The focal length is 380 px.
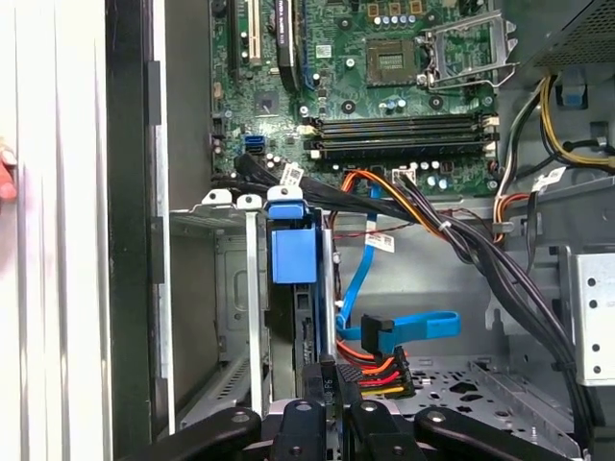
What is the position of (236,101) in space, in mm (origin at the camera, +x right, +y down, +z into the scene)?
(-61, -120, 338)

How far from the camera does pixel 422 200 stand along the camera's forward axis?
276 mm

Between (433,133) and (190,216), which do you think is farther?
(433,133)

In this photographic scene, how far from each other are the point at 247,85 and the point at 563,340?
0.992 feet

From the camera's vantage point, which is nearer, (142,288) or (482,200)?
(142,288)

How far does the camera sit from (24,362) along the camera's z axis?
36.0cm

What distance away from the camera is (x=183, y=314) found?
0.25 m

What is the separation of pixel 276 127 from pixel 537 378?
0.948ft

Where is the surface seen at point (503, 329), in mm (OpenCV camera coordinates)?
(146, 70, 280)

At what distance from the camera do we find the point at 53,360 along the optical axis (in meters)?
0.36

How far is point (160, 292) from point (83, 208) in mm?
237

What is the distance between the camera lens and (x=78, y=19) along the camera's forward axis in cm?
36.9

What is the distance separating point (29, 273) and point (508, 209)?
43.5 centimetres

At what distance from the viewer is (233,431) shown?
0.323 ft

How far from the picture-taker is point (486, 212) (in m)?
0.33

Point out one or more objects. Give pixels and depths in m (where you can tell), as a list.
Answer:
- orange-yellow power plug (381, 370): 0.186 m
- blue data cable (403, 331)
- disk (293, 252): 0.189 m

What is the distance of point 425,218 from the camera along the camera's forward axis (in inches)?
10.66

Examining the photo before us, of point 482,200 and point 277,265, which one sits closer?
point 277,265
